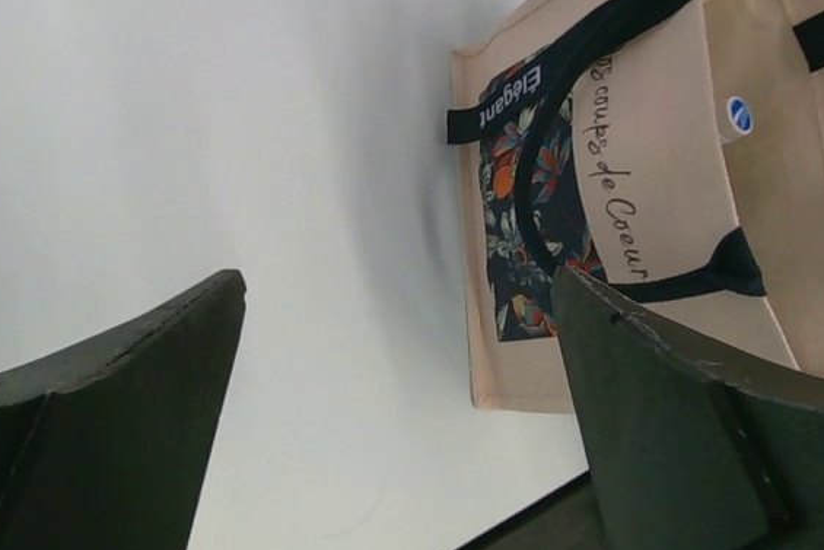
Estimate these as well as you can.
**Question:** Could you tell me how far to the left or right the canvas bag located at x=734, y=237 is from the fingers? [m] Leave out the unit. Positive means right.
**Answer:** 0.169

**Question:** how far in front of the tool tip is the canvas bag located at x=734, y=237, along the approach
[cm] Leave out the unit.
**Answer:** 8.9

